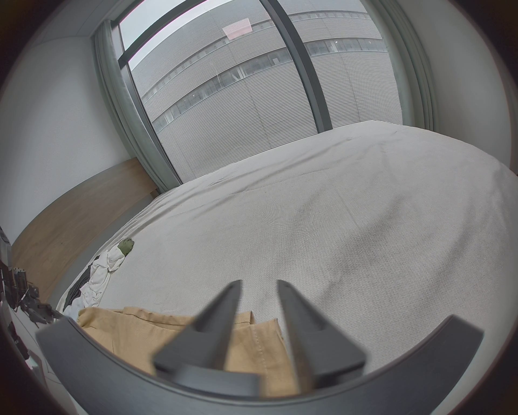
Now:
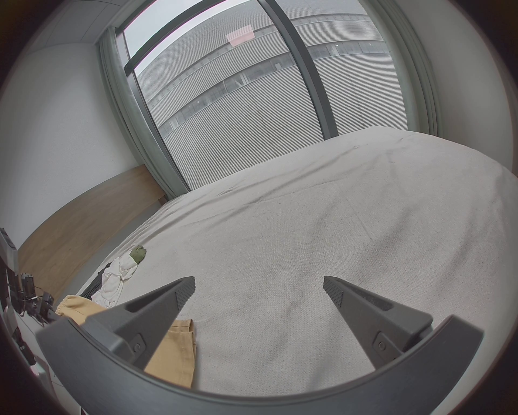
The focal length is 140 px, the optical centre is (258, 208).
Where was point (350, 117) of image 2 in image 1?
[346, 113]
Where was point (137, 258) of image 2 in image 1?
[125, 250]
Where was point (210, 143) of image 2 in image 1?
[202, 136]
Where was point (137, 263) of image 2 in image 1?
[125, 254]
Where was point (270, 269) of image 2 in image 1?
[247, 257]
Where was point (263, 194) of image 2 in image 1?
[250, 183]
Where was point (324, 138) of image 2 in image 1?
[318, 132]
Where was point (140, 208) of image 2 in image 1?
[131, 202]
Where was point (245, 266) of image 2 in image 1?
[223, 255]
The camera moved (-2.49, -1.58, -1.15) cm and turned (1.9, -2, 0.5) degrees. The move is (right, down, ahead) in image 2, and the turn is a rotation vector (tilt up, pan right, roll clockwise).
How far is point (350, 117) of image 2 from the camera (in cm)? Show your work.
Same point in image 1: (346, 113)
Lens distortion: too large to triangulate
Depth ≈ 77.7 cm
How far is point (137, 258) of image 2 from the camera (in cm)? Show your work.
Same point in image 1: (125, 250)
Lens distortion: too large to triangulate
Depth ≈ 39.8 cm
